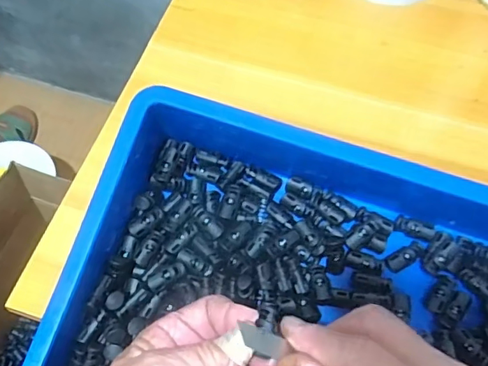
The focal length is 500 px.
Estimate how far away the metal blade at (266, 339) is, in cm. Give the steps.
Edges: (238, 327), (288, 349)
Actual span ≈ 2.9 cm
Apparent span = sqrt((288 - 238)^2 + (349 - 327)^2) = 55 px
Distance = focal length * actual span / apparent span = 500 * 2.9 / 55 = 26.4 cm
